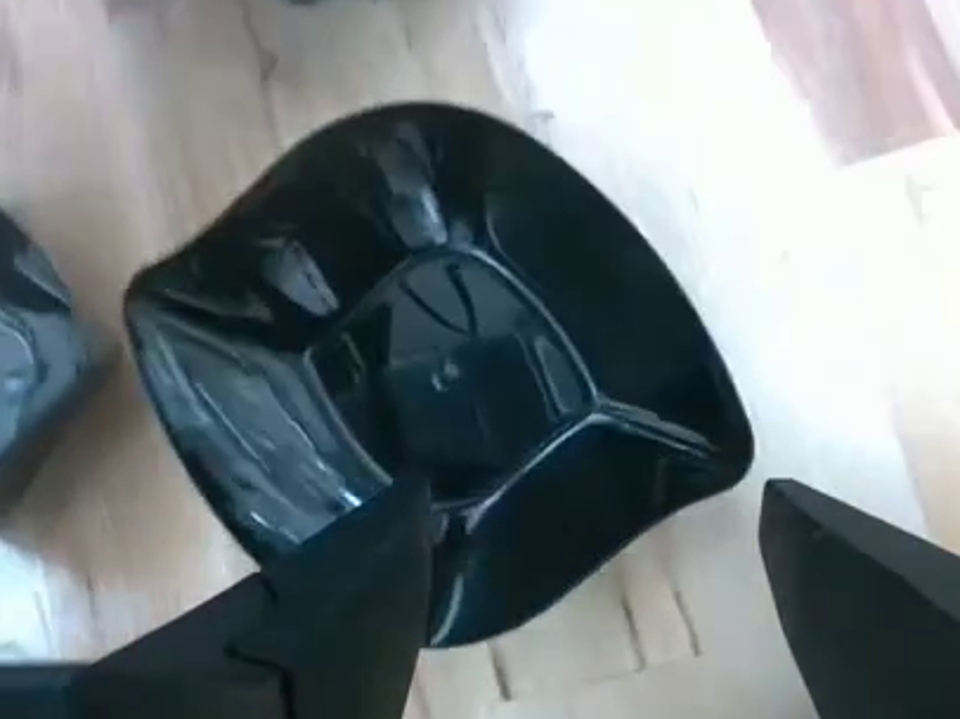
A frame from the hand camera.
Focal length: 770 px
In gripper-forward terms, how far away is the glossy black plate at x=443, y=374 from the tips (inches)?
0.9in
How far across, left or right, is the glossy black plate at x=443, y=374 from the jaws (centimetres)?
left: 2.3cm
